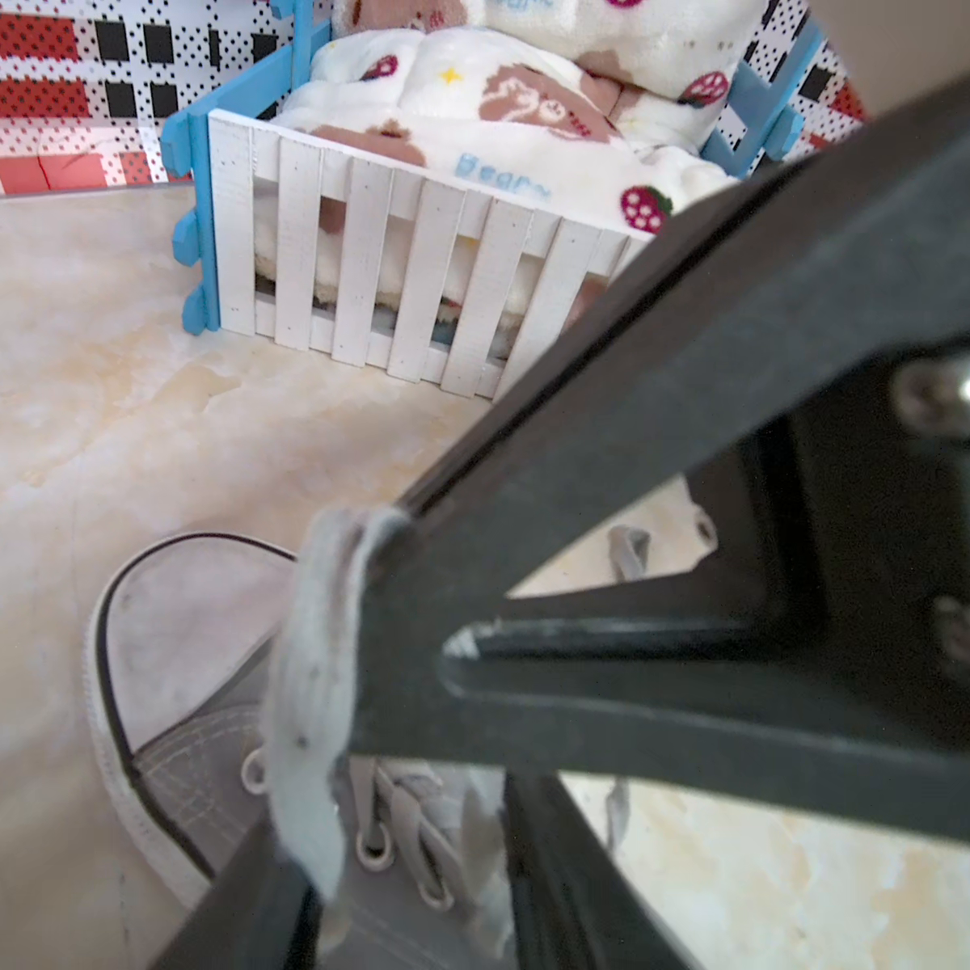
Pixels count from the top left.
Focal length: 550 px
The left/right gap between the gripper fingers and the sneaker measures 6 centimeters left.
The along-axis distance from the fingertips to the sneaker works out to 6 centimeters.
